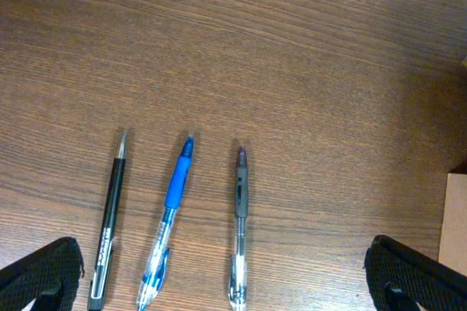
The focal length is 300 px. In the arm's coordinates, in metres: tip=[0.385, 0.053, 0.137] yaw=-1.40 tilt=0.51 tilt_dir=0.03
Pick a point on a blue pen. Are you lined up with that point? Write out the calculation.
Blue pen: at (154, 274)
Spot straight below the gripper: (213, 197)
Offset right in the picture ≈ -0.044 m
Offset up in the picture ≈ -0.057 m
Picture right, in the arm's axes = (cos(yaw), sin(yaw)) = (cos(-1.40), sin(-1.40)) = (0.170, -0.985)
Picture up, in the arm's axes = (-sin(yaw), cos(yaw)) = (0.985, 0.170)
Move = offset right × picture right + offset up × picture up = -0.044 × (0.170, -0.985) + (-0.057) × (0.985, 0.170) = (-0.064, 0.034) m
New position = tip + move = (0.385, 0.053) + (-0.064, 0.034) = (0.321, 0.087) m
Length of the move = √((-0.064)² + 0.034²) = 0.072 m
Lined up (within 0.02 m)? 0.072 ≥ 0.02, so no
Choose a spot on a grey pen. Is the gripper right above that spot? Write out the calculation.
Grey pen: at (237, 284)
Spot straight below the gripper: (213, 197)
Offset right in the picture ≈ 0.021 m
Offset up in the picture ≈ -0.067 m
Picture right, in the arm's axes = (cos(yaw), sin(yaw)) = (cos(-1.40), sin(-1.40)) = (0.170, -0.985)
Picture up, in the arm's axes = (-sin(yaw), cos(yaw)) = (0.985, 0.170)
Move = offset right × picture right + offset up × picture up = 0.021 × (0.170, -0.985) + (-0.067) × (0.985, 0.170) = (-0.062, -0.032) m
New position = tip + move = (0.385, 0.053) + (-0.062, -0.032) = (0.323, 0.021) m
Length of the move = √((-0.062)² + (-0.032)²) = 0.070 m
Lined up (within 0.02 m)? 0.070 ≥ 0.02, so no
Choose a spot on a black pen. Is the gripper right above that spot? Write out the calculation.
Black pen: at (97, 292)
Spot straight below the gripper: (213, 197)
Offset right in the picture ≈ -0.085 m
Offset up in the picture ≈ -0.070 m
Picture right, in the arm's axes = (cos(yaw), sin(yaw)) = (cos(-1.40), sin(-1.40)) = (0.170, -0.985)
Picture up, in the arm's axes = (-sin(yaw), cos(yaw)) = (0.985, 0.170)
Move = offset right × picture right + offset up × picture up = -0.085 × (0.170, -0.985) + (-0.070) × (0.985, 0.170) = (-0.083, 0.072) m
New position = tip + move = (0.385, 0.053) + (-0.083, 0.072) = (0.302, 0.125) m
Length of the move = √((-0.083)² + 0.072²) = 0.110 m
Lined up (within 0.02 m)? 0.110 ≥ 0.02, so no
